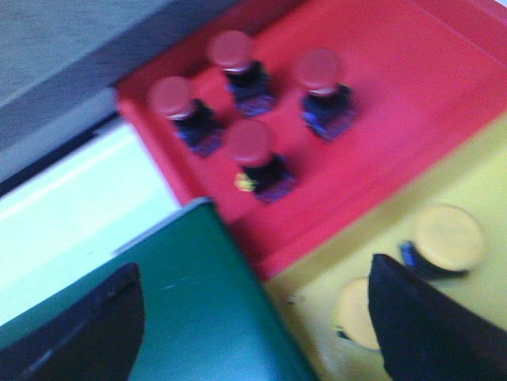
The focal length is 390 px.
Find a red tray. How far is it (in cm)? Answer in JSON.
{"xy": [426, 79], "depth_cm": 35.7}
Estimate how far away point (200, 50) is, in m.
0.391
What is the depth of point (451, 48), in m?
0.364
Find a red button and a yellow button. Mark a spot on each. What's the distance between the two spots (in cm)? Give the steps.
Red button: pixel (249, 139), depth ~ 28.1 cm
Yellow button: pixel (447, 234), depth ~ 22.4 cm
Offset in the image plane ~ 12.9 cm
Depth offset = 28.1 - 22.4 = 5.7 cm
Total distance = sqrt(offset in the image plane**2 + depth offset**2) = sqrt(12.9**2 + 5.7**2) = 14.1 cm
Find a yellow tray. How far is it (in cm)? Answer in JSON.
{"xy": [469, 180], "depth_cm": 31.0}
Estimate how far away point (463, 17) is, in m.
0.360
